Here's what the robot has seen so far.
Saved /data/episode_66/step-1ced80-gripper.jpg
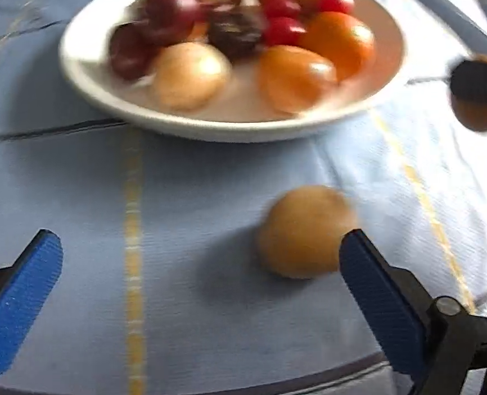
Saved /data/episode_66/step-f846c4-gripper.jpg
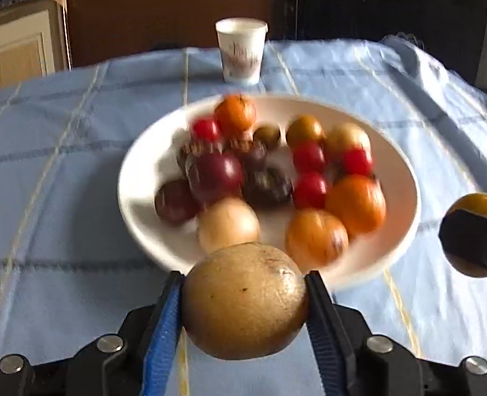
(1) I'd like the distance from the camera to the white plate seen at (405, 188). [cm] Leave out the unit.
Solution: 27.1
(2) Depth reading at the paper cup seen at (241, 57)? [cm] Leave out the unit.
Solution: 44.1
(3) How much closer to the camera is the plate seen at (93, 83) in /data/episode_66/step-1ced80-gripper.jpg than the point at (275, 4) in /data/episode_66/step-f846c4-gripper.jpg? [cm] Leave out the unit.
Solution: 94.9
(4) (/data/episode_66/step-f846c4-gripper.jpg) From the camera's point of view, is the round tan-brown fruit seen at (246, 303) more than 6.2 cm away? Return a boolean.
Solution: True
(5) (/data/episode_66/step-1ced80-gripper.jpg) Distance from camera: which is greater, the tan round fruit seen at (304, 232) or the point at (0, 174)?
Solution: point at (0, 174)
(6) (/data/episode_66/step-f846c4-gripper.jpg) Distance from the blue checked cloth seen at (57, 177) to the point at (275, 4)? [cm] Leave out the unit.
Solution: 112.6
